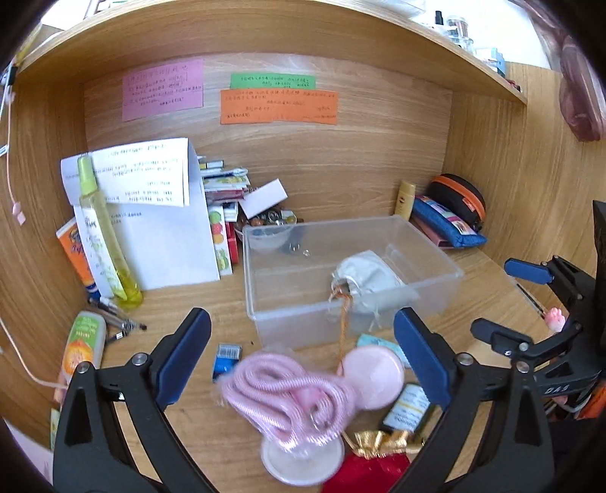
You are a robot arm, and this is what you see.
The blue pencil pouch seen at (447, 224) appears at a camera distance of 16 in.
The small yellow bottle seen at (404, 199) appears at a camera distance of 19 in.
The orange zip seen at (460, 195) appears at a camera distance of 16 in.
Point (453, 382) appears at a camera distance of 2 in.
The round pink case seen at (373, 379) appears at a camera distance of 7 in.
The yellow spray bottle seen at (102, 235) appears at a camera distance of 8 in.
